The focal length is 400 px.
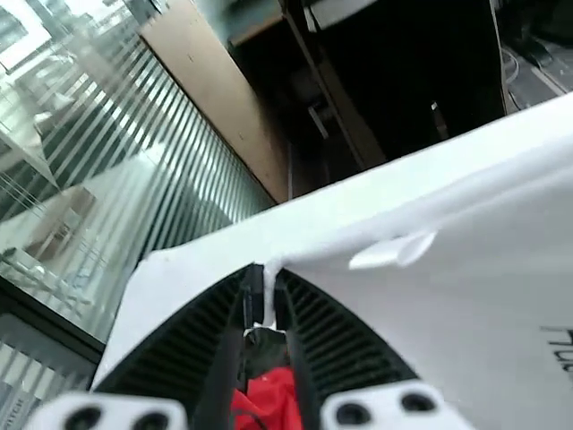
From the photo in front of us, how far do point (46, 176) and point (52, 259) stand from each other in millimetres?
166

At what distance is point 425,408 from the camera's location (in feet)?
0.250

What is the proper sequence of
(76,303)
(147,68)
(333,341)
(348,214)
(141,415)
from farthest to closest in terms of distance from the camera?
(147,68)
(76,303)
(348,214)
(333,341)
(141,415)

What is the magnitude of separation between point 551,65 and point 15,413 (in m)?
2.241

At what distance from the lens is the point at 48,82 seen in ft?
2.805

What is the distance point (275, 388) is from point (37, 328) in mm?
383

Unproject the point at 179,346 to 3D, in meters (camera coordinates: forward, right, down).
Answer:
(0.092, -0.024, 0.030)

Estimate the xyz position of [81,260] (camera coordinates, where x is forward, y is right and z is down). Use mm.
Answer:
(743, -376, 82)

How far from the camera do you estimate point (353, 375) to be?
0.275ft

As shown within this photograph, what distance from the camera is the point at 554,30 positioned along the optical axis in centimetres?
192.1

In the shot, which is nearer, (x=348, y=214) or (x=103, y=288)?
(x=348, y=214)

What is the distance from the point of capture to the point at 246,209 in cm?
146.7

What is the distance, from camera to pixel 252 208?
4.984ft

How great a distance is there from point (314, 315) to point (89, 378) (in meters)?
0.638

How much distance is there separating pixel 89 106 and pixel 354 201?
2.278 ft

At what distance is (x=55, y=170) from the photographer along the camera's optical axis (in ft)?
2.551

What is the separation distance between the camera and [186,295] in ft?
2.041

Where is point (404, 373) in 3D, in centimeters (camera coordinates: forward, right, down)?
(8.4, 2.4, 3.2)

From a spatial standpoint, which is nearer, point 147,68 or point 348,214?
point 348,214

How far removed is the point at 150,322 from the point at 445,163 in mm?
487

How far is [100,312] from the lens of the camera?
73.3 cm

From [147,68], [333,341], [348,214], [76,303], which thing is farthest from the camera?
[147,68]
